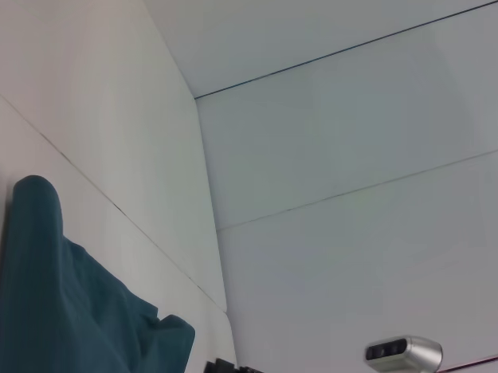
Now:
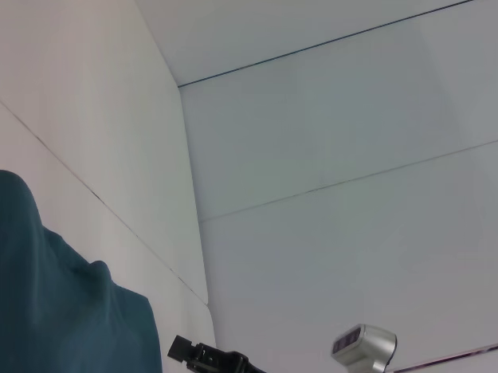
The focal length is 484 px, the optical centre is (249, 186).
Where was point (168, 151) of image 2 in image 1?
[186, 162]
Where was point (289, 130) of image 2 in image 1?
[305, 138]
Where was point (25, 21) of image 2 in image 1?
[49, 43]
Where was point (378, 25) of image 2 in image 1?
[391, 33]
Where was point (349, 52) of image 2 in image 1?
[363, 60]
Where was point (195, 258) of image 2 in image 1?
[214, 266]
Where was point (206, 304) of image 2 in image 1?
[225, 312]
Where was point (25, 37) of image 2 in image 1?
[49, 58]
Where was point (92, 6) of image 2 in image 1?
[111, 25]
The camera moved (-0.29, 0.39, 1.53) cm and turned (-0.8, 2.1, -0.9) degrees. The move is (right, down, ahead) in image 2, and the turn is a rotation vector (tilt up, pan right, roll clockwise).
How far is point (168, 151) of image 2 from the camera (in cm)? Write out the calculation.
Same point in image 1: (186, 162)
Lens distortion: small
With the camera's turn undone = (186, 162) rotated by (0.8, -2.1, 0.9) degrees = (168, 154)
Parallax in y = 154 - 151 = 3 px, too small to triangulate
Estimated depth ~ 94.3 cm
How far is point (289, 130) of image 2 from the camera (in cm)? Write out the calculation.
Same point in image 1: (305, 138)
Lens distortion: small
With the camera's turn undone = (305, 138) rotated by (0.8, -2.1, 0.9) degrees = (288, 132)
Parallax in y = 132 - 130 = 2 px, too small to triangulate
Estimated depth ~ 109.5 cm
